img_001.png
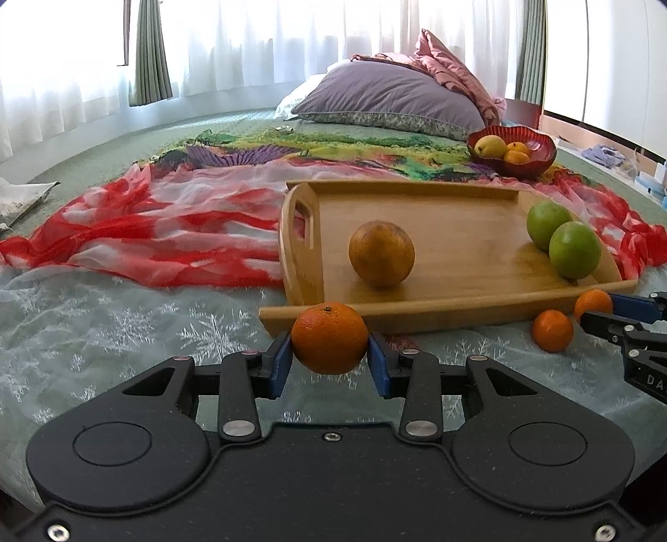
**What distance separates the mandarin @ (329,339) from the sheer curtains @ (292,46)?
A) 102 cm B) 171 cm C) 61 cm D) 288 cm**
B)

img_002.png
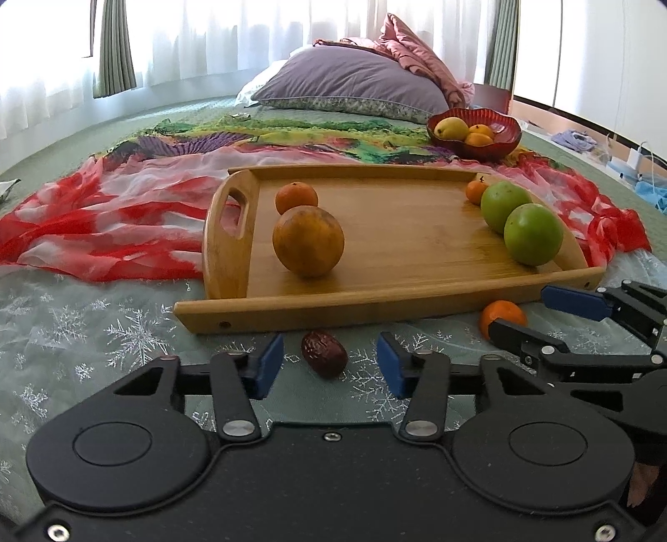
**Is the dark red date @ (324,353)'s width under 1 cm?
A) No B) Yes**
A)

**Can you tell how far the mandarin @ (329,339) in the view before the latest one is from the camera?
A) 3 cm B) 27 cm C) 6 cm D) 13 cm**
D)

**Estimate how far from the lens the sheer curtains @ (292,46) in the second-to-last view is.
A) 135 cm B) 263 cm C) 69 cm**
A)

